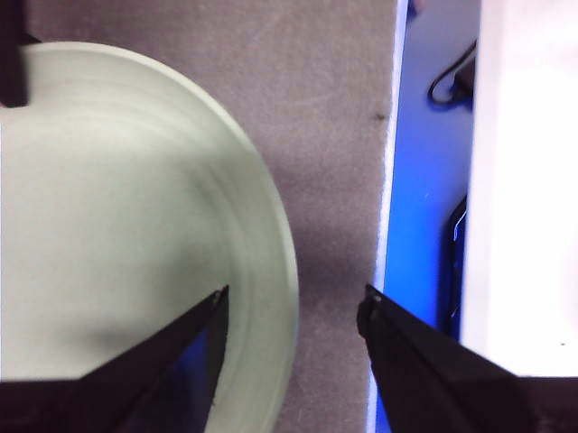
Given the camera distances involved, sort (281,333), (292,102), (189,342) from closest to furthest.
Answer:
(189,342) → (281,333) → (292,102)

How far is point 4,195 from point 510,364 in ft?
0.913

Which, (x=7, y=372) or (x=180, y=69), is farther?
(x=180, y=69)

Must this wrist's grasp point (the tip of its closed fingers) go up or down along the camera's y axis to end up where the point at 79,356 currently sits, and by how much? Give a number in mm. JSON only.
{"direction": "down", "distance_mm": 38}

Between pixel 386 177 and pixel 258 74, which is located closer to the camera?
pixel 386 177

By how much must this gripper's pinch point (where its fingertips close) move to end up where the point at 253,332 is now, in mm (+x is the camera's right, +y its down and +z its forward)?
(-19, 26, 55)

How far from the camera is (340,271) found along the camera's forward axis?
0.265m

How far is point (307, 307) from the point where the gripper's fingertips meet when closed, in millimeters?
139

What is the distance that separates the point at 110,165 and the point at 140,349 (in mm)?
137

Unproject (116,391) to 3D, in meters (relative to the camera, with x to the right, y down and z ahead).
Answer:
(-0.029, 0.029, 0.068)

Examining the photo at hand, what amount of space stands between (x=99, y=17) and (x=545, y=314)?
385 millimetres

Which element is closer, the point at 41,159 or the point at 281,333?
the point at 281,333

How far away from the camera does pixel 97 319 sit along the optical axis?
19.5cm

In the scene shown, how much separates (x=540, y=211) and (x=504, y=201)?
0.065 feet

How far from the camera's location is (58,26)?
13.10 inches

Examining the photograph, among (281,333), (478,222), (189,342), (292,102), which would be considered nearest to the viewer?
(189,342)

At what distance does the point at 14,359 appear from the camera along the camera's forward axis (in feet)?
0.619

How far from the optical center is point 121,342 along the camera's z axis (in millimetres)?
195

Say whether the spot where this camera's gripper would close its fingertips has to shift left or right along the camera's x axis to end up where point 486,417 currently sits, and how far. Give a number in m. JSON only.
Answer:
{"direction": "right", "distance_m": 0.030}

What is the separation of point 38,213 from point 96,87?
0.067 meters

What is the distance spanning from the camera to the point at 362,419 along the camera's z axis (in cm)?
24.9

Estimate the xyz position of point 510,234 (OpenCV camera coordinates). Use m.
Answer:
(0.125, 0.010, 0.241)

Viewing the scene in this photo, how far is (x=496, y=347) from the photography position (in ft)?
0.768

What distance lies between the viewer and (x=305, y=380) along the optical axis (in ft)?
0.859

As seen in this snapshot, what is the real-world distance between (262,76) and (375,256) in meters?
0.153

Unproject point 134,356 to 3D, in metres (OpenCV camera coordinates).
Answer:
(-0.034, 0.030, 0.087)

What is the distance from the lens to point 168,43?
32.0 centimetres
